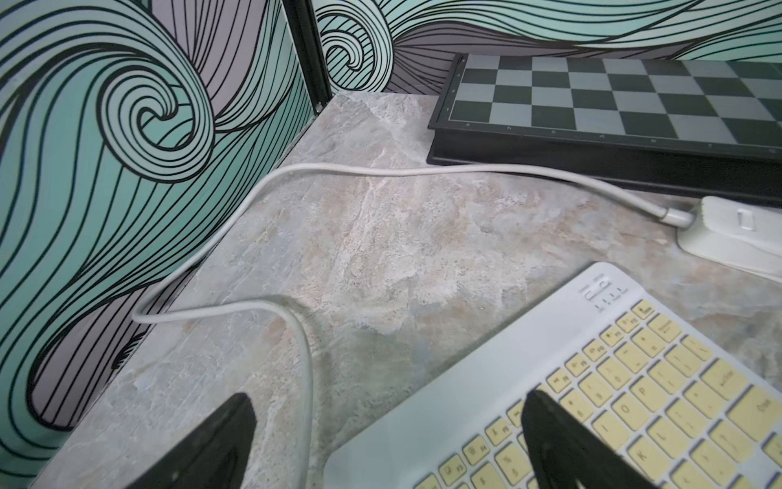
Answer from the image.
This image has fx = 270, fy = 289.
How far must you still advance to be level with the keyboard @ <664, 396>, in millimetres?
The keyboard @ <664, 396> is 49mm ahead.
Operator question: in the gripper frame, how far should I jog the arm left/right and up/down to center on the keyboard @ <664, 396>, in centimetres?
It's 17.0cm to the right and 6.2cm down in the gripper's frame.
